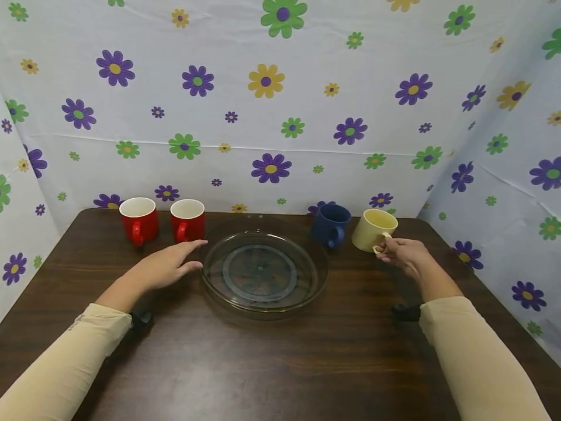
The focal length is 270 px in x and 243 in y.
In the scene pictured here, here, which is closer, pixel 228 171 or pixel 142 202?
pixel 142 202

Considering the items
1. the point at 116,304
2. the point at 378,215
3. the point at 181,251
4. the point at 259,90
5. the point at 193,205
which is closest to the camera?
the point at 116,304

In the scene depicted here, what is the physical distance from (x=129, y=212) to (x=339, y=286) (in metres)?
0.503

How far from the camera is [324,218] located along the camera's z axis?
2.210 ft

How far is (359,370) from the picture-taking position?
479mm

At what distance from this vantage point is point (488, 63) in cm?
61.0

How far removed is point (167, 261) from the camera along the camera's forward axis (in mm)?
462

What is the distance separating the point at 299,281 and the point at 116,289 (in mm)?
363

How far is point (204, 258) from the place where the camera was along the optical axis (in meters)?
0.599

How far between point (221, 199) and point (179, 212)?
15.5cm

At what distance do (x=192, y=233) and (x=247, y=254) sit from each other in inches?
5.70

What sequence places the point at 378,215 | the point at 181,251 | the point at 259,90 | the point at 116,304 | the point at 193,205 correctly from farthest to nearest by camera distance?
the point at 378,215 → the point at 193,205 → the point at 259,90 → the point at 181,251 → the point at 116,304

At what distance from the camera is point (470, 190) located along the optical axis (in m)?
0.758

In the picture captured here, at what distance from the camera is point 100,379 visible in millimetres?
385

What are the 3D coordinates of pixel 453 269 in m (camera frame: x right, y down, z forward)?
(0.426, 0.165, 0.744)

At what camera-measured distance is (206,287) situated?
553mm

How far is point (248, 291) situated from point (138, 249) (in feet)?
0.945

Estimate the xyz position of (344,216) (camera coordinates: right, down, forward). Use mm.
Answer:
(151, 17, 687)

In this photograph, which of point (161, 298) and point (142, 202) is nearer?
point (161, 298)

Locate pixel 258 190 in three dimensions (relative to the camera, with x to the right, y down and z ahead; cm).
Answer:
(-5.9, -6.0, 72.4)

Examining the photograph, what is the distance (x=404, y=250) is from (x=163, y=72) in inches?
24.57

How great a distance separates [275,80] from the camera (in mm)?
536

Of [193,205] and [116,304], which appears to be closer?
[116,304]
